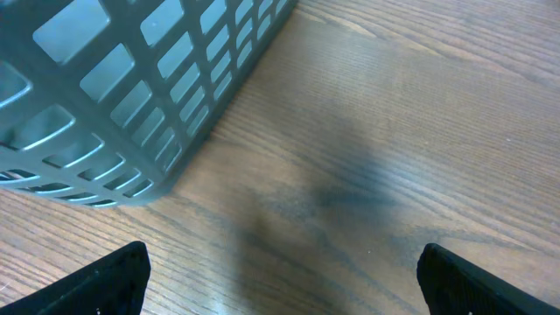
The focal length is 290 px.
Work out whether the spot at [422, 125] or the spot at [31, 138] is the more distant one. Answer in a sentence. Of the spot at [422, 125] and the spot at [31, 138], the one farther from the camera is the spot at [422, 125].
Work out whether the spot at [521, 37] or the spot at [182, 216] is the more distant one. Answer in a sentence. Of the spot at [521, 37] and the spot at [182, 216], the one farther from the camera is the spot at [521, 37].
Distance from camera to the spot at [487, 263]: does it exceed 500 mm? (yes/no) No.
Say the depth of the spot at [353, 186]. Report lengths in millimetres. Answer in a sentence. As far as I can tell, the spot at [353, 186] is 239 mm from the camera.
Would the spot at [461, 205] be more than 400 mm from the camera in this shot? (yes/no) No.
